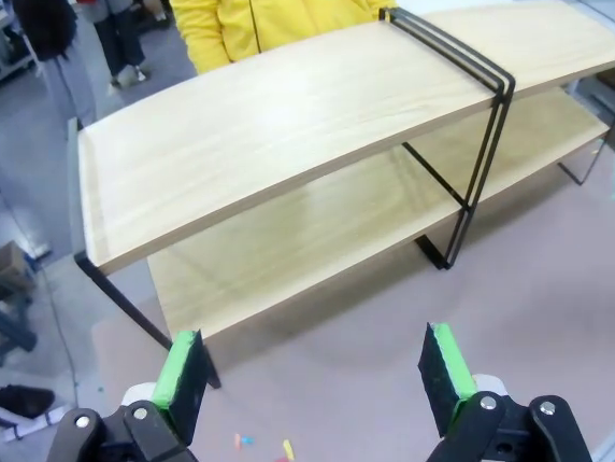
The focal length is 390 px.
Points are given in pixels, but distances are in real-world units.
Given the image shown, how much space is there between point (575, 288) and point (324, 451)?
498 millimetres

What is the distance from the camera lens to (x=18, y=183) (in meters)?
2.29

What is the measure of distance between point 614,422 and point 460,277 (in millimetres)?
374

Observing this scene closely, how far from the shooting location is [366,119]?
0.33m

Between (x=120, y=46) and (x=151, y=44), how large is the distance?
2.531ft

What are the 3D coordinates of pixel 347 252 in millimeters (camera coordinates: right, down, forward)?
(48, 26, 464)

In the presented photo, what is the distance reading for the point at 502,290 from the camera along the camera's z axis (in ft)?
1.92

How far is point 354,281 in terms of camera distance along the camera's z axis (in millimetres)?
621

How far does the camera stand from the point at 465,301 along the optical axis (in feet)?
1.91

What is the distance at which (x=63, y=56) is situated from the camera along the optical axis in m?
1.95

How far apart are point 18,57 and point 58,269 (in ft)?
11.42

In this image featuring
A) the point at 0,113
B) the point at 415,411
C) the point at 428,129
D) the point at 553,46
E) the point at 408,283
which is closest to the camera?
the point at 428,129

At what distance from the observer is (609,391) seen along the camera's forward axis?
454 mm

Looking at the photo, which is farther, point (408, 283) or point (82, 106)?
point (82, 106)

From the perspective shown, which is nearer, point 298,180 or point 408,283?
point 298,180

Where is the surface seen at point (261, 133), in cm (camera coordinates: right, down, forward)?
(-3.9, -8.4, 32.7)

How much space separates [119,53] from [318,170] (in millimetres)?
3033

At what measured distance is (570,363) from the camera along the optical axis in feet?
1.62

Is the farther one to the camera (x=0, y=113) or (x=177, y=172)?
(x=0, y=113)

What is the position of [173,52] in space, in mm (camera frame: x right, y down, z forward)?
(-1185, -1584, 3076)

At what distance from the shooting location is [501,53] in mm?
391

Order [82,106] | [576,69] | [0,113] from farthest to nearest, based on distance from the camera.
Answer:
[0,113] → [82,106] → [576,69]

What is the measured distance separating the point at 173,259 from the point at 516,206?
24.09 inches
